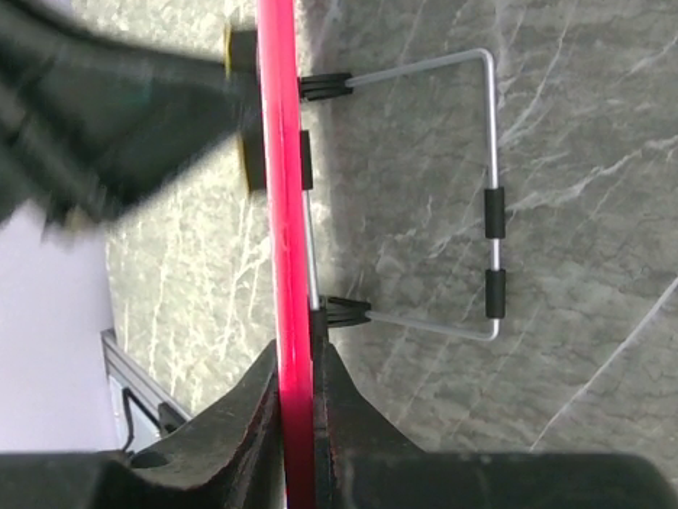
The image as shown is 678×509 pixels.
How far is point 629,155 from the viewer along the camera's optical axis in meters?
0.249

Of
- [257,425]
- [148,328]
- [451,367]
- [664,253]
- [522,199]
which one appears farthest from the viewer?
[148,328]

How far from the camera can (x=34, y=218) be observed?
74.7 centimetres

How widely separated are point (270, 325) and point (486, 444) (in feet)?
0.724

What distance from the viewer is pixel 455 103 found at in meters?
0.310

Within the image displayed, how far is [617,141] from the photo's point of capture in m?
0.252

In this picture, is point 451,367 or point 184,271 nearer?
point 451,367

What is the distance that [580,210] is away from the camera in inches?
10.65

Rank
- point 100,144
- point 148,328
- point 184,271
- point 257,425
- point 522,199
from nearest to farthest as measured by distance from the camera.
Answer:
point 257,425 < point 100,144 < point 522,199 < point 184,271 < point 148,328

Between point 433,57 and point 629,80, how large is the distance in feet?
0.347

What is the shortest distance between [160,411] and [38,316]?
23.3cm

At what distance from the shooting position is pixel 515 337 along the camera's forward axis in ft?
1.020

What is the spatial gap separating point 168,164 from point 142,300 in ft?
1.717

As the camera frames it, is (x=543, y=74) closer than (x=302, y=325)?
No

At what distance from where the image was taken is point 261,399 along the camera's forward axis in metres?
0.101

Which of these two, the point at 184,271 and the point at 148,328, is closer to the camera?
the point at 184,271

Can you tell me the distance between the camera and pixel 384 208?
1.198ft

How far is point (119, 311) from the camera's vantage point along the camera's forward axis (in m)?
0.791

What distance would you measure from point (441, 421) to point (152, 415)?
0.516 metres

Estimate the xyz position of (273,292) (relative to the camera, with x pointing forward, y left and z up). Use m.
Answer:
(0.483, 0.056, -0.032)

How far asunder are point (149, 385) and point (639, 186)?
676 millimetres

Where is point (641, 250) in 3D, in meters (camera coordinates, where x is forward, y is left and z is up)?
(0.254, -0.133, 0.002)

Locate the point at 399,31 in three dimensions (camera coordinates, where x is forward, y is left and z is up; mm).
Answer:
(328, -34, 126)
